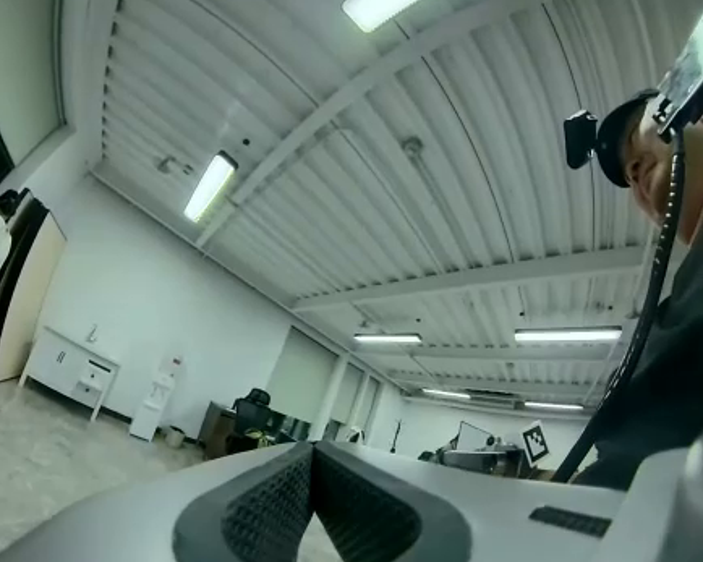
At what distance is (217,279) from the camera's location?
368.2 cm

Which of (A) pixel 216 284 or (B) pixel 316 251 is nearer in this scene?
(B) pixel 316 251

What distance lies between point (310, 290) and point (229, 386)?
2.106 m

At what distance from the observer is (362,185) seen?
214.0cm

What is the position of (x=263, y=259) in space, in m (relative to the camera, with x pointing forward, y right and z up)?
(3.639, -1.340, 0.350)

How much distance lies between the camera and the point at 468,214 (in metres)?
2.060

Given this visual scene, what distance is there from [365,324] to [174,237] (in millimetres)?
3589

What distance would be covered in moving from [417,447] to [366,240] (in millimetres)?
4736

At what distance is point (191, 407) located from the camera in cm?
289.1

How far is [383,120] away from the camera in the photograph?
1621 mm

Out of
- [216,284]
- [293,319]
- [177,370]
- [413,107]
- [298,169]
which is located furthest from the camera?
[293,319]

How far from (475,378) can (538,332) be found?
2719 mm

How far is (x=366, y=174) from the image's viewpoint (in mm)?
2029

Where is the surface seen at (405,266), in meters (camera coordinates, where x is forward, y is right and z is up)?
(2.864, 0.622, 0.173)

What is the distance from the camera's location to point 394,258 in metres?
2.804

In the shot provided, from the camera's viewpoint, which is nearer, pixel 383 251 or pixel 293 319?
pixel 383 251

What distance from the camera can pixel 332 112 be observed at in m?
1.449

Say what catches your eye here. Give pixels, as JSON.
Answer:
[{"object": "cabinet", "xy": [78, 370]}]
